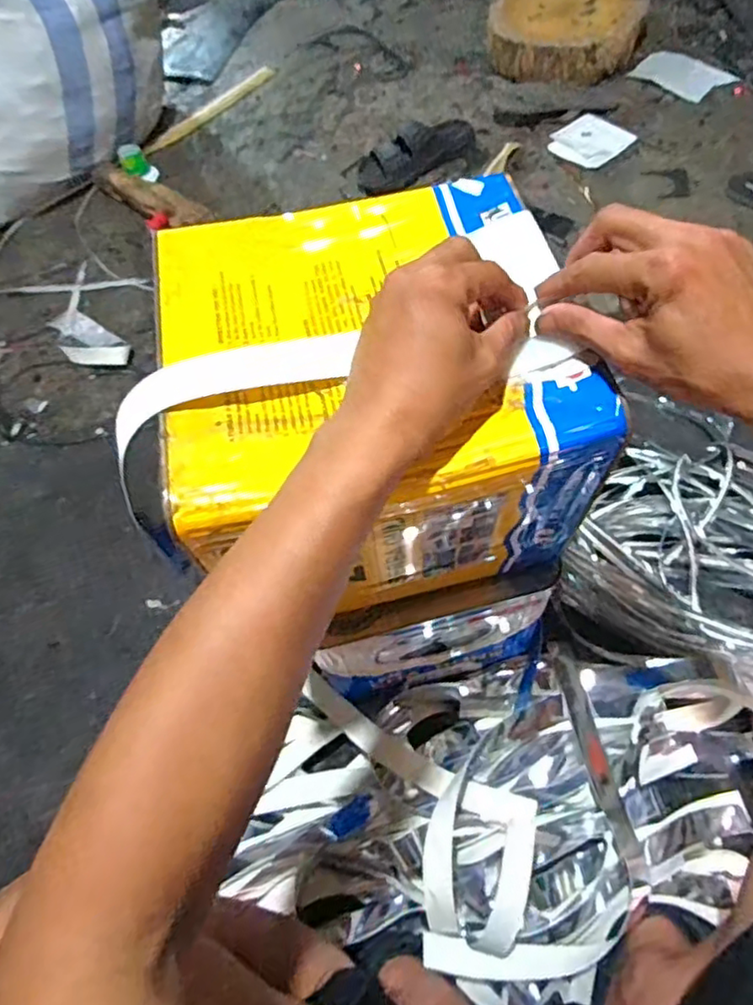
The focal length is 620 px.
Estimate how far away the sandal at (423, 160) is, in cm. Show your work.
Endpoints: (356, 182), (474, 130)
Real size ≈ 26.5 cm
Size in pixels = √((474 − 356)² + (182 − 130)²) = 129 px
Distance = focal length × real size / size in pixels = 620 × 26.5 / 129 = 127.4 cm
